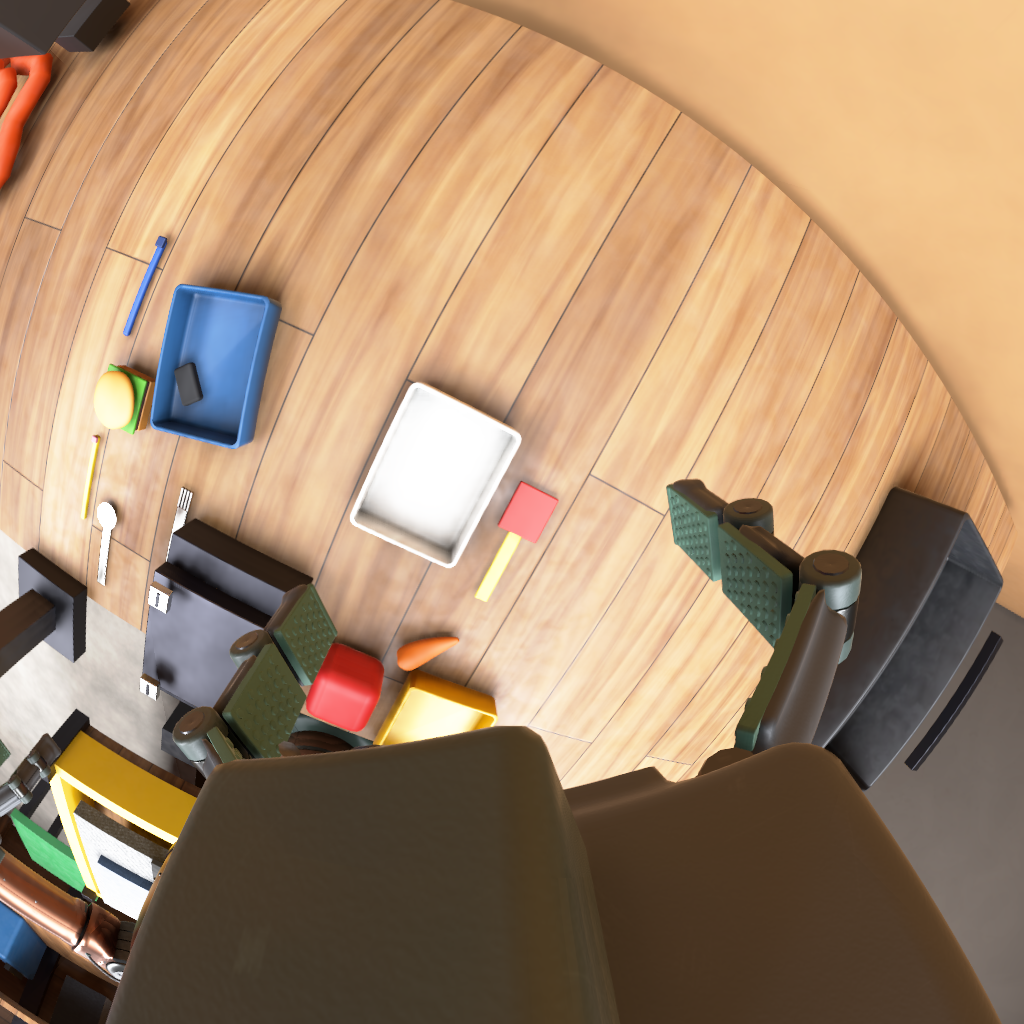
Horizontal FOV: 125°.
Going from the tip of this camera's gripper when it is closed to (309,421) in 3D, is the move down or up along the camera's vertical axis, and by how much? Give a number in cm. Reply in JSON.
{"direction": "up", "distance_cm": 12.3}

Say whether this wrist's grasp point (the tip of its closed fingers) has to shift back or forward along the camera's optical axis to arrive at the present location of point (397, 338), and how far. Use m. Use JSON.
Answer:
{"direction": "forward", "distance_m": 0.311}

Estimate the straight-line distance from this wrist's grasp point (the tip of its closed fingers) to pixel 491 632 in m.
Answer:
0.451

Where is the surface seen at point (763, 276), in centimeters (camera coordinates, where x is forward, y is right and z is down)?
(50.6, 33.5, -31.4)

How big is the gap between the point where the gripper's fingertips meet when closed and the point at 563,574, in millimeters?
428

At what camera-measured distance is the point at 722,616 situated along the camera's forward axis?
0.646m

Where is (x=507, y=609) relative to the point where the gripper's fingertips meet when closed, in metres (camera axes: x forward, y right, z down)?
(0.422, 0.002, 0.106)

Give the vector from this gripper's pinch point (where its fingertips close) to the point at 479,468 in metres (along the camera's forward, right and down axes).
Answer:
(0.361, -0.030, -0.069)

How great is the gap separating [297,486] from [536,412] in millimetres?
294

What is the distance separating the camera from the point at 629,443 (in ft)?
1.804

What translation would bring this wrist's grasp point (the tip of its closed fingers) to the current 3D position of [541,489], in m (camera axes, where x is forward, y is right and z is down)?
(0.382, 0.042, -0.046)

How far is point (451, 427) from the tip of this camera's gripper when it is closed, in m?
0.367

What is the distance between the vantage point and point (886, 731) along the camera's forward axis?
2.227ft

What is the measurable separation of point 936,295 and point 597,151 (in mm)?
621

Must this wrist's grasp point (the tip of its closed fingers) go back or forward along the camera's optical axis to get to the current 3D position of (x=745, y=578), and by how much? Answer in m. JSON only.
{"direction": "back", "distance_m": 0.056}

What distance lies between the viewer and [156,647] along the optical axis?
17.88 inches

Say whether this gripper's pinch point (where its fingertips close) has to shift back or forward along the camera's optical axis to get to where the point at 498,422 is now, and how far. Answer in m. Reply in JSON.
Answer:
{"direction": "forward", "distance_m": 0.309}

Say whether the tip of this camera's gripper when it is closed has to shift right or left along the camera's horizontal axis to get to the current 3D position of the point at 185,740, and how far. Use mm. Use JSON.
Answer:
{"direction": "left", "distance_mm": 77}

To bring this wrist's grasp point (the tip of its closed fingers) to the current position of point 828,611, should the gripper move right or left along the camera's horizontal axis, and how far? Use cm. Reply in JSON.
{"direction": "right", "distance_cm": 7.8}

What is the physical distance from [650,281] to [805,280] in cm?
25.4
